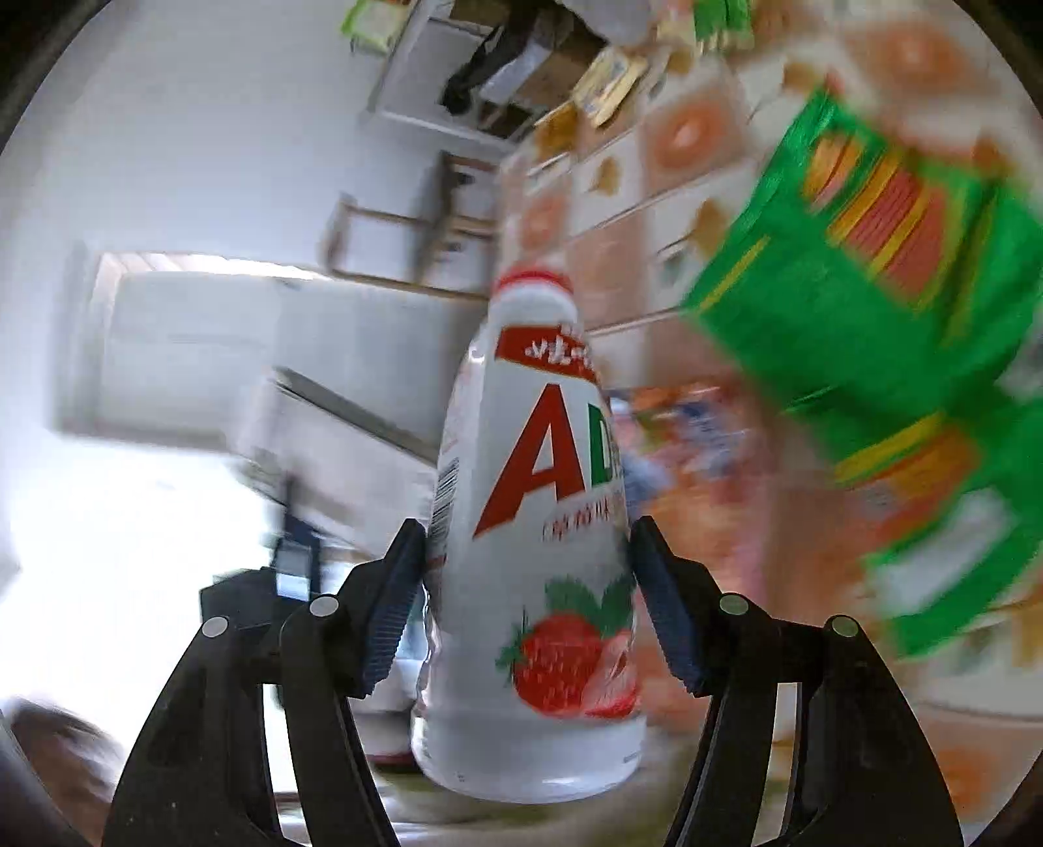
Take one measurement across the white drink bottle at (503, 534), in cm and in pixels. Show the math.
Real size ~ 5.5 cm
Edge pixels: (429, 528), (625, 544)
Apparent size = sqrt((625 - 429)**2 + (544 - 528)**2) = 197 px
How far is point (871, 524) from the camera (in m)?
0.103
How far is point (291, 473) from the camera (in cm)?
23.6
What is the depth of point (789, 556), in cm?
13.2
